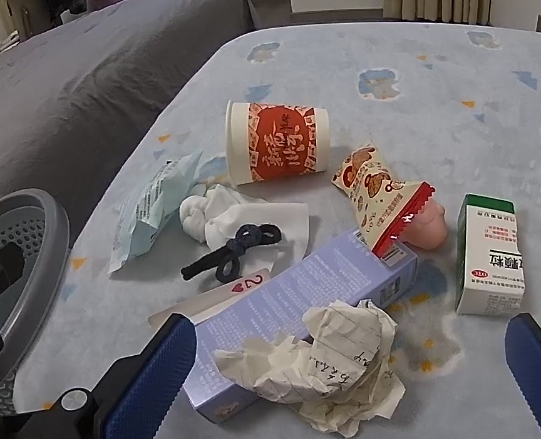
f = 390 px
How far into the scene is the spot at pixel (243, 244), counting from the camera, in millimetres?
253mm.
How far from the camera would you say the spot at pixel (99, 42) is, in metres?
0.783m.
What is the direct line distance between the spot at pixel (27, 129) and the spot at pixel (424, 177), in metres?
0.608m.
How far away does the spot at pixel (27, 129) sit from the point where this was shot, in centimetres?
54.3cm.
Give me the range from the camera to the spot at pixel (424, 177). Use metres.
0.299m.
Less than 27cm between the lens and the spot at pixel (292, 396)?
Yes.
